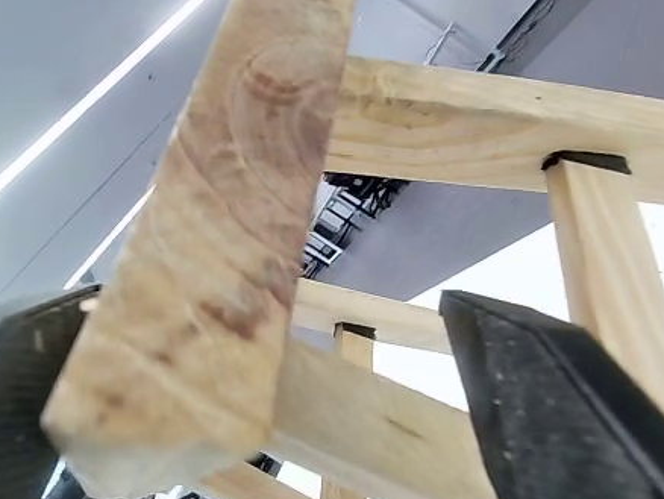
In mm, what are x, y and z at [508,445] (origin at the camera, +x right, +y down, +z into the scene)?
(27, 30, 73)

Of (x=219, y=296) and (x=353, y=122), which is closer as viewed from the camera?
(x=219, y=296)

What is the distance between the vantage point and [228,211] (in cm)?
7.7

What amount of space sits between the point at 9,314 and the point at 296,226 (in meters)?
0.046

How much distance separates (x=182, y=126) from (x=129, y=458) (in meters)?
0.057

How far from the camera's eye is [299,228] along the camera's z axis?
79 millimetres

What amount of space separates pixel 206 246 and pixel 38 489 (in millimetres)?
44

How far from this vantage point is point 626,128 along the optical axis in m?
0.127

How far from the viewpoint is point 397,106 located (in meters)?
0.118

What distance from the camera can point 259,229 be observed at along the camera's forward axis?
0.253ft

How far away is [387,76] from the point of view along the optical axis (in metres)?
0.119

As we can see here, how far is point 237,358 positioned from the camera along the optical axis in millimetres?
64

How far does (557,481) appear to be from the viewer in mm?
63

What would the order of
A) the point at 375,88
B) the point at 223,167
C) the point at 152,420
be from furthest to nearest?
the point at 375,88 → the point at 223,167 → the point at 152,420

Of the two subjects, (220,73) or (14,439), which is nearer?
(14,439)

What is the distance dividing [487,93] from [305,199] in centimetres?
6.7

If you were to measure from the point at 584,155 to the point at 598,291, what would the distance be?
41 millimetres

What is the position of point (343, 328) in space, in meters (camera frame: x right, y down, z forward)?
(0.005, 0.040, 0.231)

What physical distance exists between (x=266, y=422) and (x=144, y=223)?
1.43 inches

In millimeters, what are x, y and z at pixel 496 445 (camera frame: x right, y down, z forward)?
(26, 31, 76)

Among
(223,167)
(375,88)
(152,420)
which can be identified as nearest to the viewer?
(152,420)

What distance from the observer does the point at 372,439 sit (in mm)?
92

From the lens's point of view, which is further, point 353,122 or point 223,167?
point 353,122
